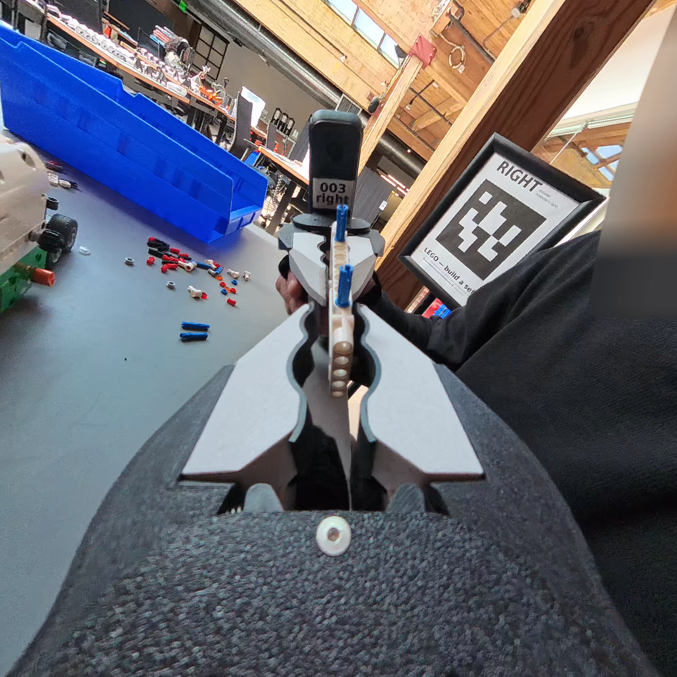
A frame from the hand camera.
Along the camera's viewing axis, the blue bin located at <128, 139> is 35cm out.
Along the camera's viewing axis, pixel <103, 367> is 19cm out.
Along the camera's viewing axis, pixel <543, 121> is 66cm out.
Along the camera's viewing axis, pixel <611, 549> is 18cm out.
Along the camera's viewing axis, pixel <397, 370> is 9cm out.
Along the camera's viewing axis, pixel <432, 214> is 67cm out.
